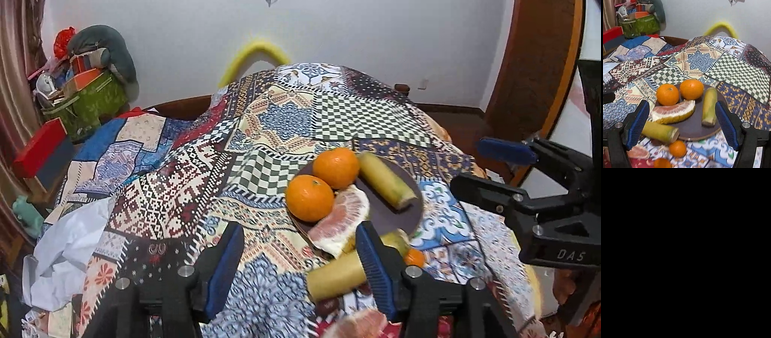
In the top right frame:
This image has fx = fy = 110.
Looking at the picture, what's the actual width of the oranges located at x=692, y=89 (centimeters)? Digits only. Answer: 6.7
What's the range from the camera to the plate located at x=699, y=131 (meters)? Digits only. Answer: 0.236
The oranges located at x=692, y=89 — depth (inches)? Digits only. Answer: 11.7
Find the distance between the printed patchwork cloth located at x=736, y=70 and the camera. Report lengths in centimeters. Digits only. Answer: 45.0
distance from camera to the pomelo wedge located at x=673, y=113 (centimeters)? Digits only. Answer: 25.6
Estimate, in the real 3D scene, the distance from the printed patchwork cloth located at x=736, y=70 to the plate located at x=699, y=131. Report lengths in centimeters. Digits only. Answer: 32.6
